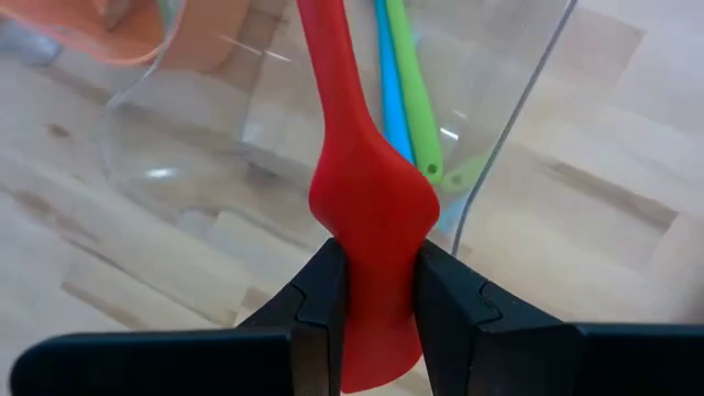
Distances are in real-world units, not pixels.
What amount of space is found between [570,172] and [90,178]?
1.173 ft

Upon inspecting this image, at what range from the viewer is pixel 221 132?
26.6 centimetres

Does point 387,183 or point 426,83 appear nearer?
point 387,183

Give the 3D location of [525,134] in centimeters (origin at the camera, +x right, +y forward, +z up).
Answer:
(11.2, 22.8, 4.0)

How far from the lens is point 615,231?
0.22 meters

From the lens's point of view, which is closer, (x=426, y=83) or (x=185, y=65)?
(x=426, y=83)

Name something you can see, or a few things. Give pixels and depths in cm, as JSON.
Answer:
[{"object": "green spoon", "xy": [413, 88], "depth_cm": 22.6}, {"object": "blue spoon", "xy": [387, 77], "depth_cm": 22.9}, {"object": "red spoon", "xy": [369, 187], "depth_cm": 8.8}]

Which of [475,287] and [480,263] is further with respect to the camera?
[480,263]

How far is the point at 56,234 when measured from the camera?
303 mm

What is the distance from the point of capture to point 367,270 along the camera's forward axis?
91 millimetres

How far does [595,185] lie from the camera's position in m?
0.22

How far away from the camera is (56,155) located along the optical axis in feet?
0.97

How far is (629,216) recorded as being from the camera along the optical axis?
221 millimetres

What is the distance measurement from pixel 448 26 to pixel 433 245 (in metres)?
0.18

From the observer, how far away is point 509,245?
237 millimetres

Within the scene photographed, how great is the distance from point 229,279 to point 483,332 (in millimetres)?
250

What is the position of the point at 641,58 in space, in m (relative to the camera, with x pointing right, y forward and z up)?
(0.174, 0.211, 0.083)

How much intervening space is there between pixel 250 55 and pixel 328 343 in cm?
24.1
